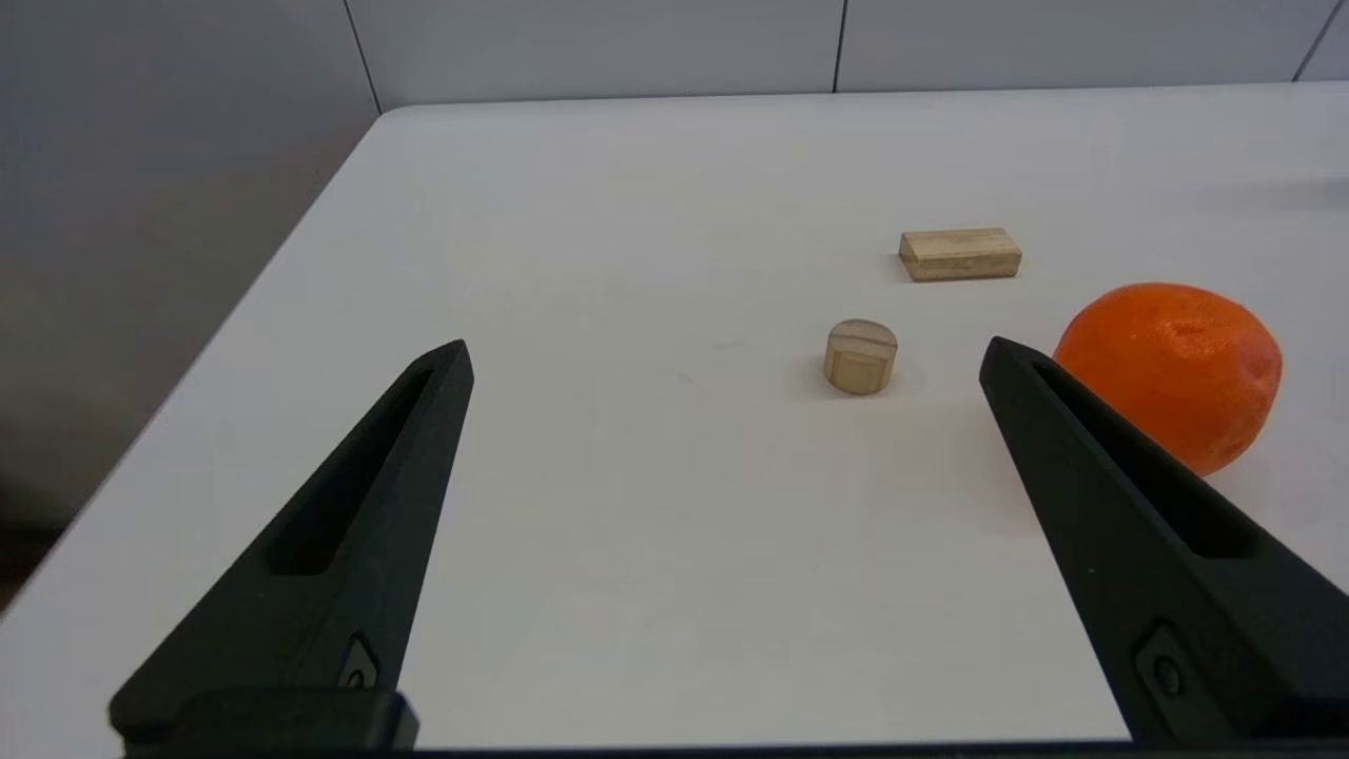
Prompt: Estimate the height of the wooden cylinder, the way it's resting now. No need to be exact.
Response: about 2cm

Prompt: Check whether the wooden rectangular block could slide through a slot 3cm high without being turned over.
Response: yes

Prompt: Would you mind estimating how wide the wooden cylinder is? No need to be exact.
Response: about 3cm

